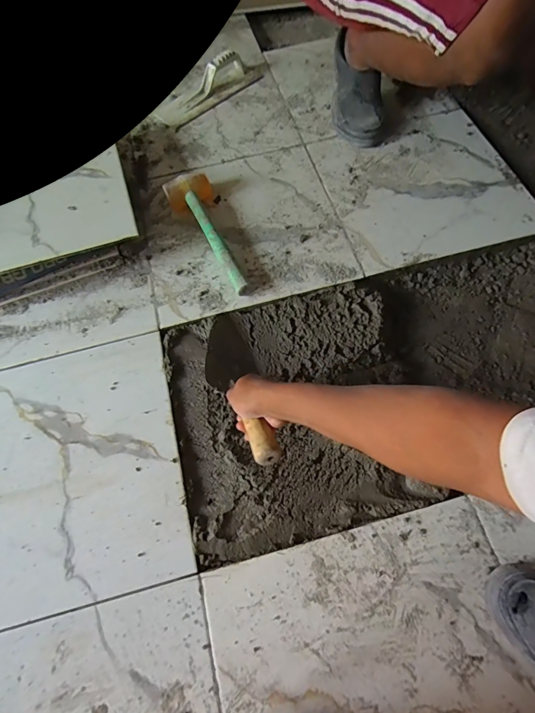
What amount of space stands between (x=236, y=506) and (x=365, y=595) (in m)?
0.210

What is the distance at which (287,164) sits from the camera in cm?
82.7

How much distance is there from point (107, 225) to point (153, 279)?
0.122 meters

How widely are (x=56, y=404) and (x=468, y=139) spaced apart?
3.381 feet

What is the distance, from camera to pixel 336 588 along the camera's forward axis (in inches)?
19.02

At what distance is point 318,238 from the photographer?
0.727m

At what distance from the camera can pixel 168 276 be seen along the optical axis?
2.322 ft

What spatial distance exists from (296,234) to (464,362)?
1.325 feet

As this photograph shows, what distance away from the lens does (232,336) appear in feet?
2.134

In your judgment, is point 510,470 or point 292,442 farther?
point 292,442

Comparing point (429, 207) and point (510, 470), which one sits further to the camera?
point (429, 207)

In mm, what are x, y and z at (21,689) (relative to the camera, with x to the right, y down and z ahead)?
(-312, 423, 455)

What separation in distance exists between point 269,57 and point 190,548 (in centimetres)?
121.8

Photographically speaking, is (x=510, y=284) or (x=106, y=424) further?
(x=510, y=284)

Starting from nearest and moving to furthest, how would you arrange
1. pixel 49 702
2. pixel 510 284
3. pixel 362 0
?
pixel 49 702, pixel 362 0, pixel 510 284

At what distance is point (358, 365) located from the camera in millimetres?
619

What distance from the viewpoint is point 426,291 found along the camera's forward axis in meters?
0.706

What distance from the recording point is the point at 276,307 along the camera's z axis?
26.64 inches

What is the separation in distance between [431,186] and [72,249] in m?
0.732

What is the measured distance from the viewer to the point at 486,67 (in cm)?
50.5

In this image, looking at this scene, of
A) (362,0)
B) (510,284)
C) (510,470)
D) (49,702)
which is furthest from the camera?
(510,284)

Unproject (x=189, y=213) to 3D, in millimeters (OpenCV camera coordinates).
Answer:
(-167, -307, 769)

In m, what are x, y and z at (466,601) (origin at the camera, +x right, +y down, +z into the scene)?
(0.262, 0.323, 0.471)
